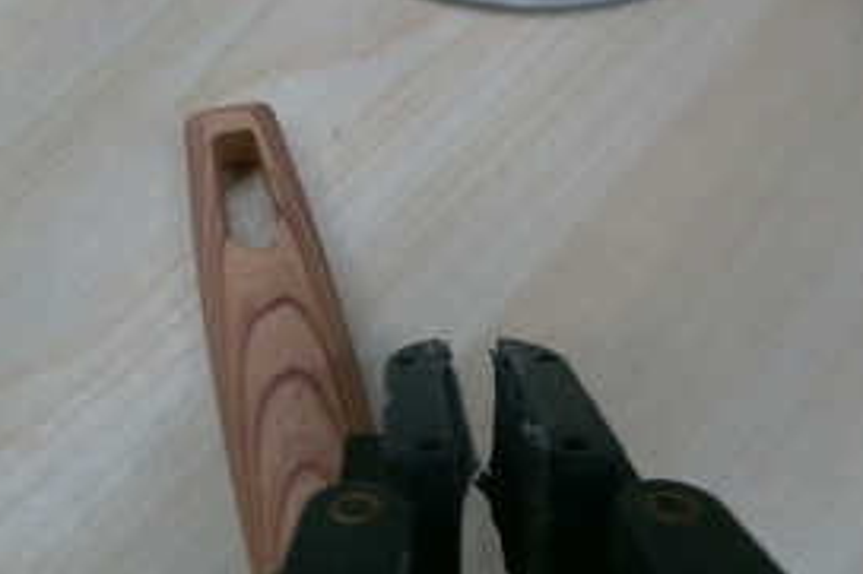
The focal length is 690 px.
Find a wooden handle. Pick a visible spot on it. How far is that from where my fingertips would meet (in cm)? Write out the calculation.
Where the fingertips would meet: at (474, 394), depth ≈ 11.4 cm
Wooden handle: at (268, 302), depth ≈ 11.0 cm
Forward = object depth - fingertip depth = 11.0 - 11.4 = -0.4 cm
Right of the fingertips ≈ -3.3 cm
Down from the fingertips ≈ -1.5 cm
Straight-line distance = √(forward² + right² + down²) = √((-0.4)² + (-3.3)² + (-1.5)²) = 3.6 cm
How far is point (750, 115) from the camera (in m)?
0.147
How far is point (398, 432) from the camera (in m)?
0.080
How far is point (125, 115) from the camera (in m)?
0.129
